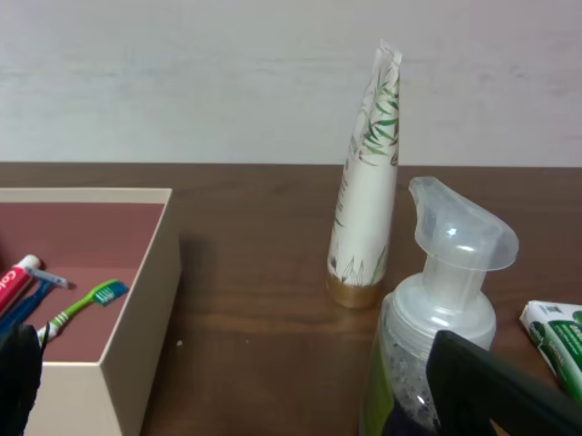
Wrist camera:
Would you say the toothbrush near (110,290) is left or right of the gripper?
left

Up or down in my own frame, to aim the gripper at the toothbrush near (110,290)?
down

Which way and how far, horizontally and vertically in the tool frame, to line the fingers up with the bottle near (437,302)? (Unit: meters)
right 0.084 meters, then down 0.028 meters

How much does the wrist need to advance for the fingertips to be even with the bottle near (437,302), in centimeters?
approx. 6.0 centimeters

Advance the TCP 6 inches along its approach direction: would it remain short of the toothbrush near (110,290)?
yep

